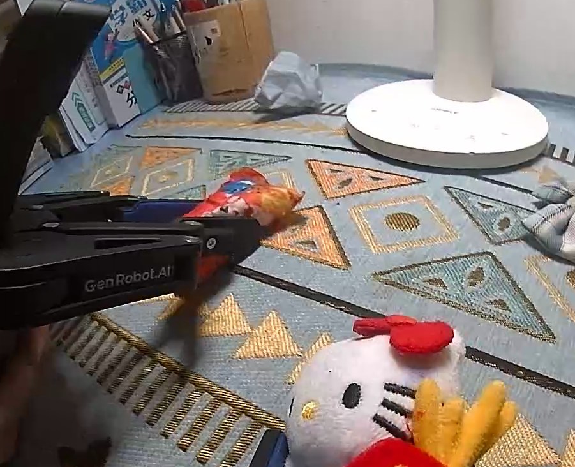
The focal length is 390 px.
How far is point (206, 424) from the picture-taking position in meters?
0.14

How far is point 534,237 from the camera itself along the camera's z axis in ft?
0.55

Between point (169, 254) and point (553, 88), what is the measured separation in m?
0.35

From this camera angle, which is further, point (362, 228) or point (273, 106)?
point (273, 106)

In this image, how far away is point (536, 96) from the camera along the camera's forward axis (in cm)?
30.3

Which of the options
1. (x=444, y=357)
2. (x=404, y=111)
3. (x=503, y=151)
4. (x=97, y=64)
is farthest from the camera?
(x=97, y=64)

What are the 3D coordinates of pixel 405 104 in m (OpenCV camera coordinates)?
(0.087, -0.107, 0.293)

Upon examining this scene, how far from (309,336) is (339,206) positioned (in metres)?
0.09

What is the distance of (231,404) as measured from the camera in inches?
5.52

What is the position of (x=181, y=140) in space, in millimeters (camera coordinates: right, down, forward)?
(-105, -95, 375)

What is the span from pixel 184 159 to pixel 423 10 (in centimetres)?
26.2

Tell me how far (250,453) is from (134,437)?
0.175ft

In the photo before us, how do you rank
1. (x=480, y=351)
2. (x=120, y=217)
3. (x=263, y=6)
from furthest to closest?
(x=263, y=6), (x=120, y=217), (x=480, y=351)

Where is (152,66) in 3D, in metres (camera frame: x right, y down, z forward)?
(-0.191, -0.241, 0.496)

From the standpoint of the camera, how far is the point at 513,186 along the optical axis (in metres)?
0.21

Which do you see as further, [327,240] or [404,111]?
[404,111]

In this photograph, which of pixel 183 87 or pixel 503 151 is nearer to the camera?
pixel 503 151

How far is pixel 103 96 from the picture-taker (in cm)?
46.4

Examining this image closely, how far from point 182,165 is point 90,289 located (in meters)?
0.23

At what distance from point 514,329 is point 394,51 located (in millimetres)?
333

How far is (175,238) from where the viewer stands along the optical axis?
0.486ft

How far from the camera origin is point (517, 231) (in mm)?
181

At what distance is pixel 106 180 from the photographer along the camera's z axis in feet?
1.17
